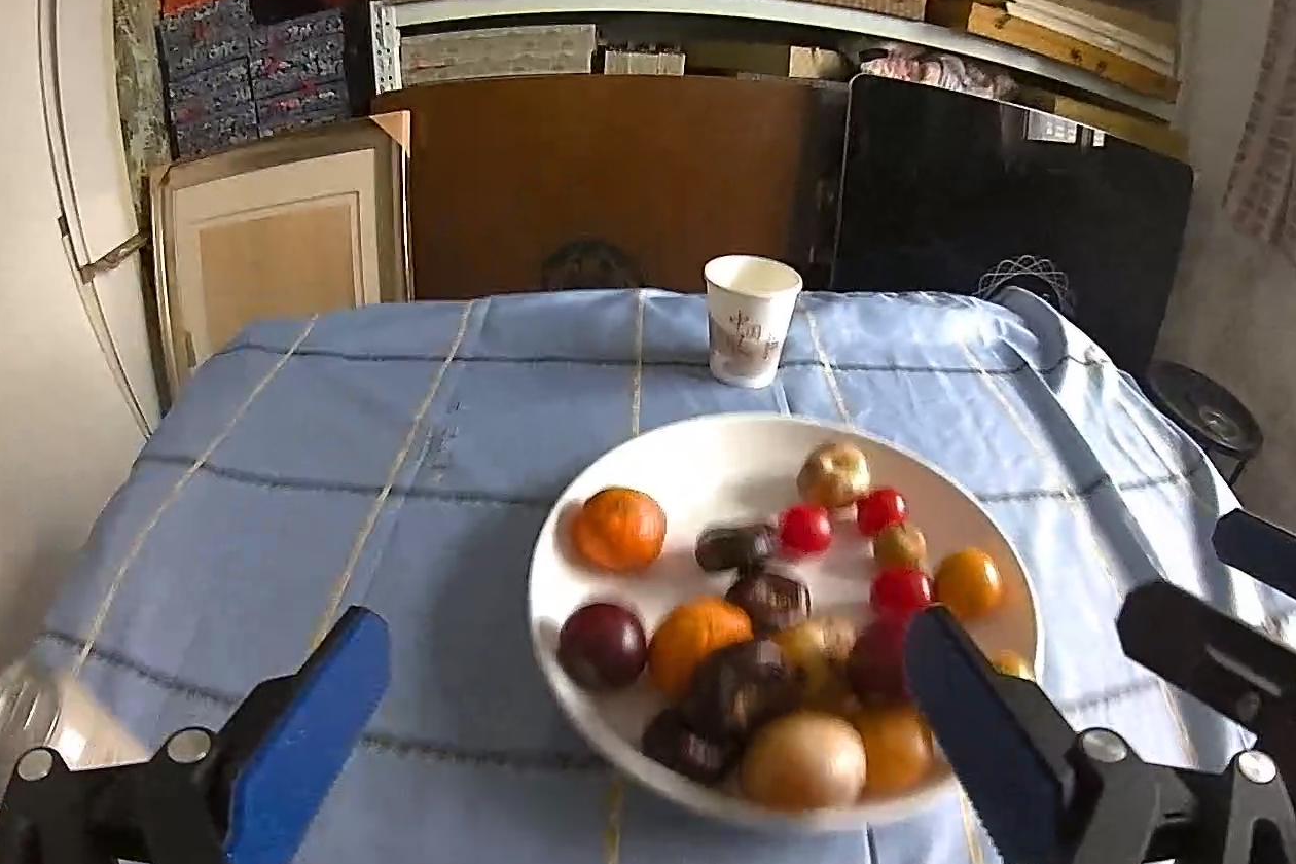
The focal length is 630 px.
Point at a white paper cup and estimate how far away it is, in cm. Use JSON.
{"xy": [749, 291], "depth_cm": 46.3}
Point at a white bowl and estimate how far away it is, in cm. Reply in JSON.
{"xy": [715, 468], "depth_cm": 38.0}
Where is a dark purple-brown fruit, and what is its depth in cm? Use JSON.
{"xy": [744, 686], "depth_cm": 21.6}
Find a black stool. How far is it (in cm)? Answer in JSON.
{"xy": [1189, 385], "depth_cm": 111.4}
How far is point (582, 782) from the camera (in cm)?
24.1
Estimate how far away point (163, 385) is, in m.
1.23
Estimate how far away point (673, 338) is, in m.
0.54
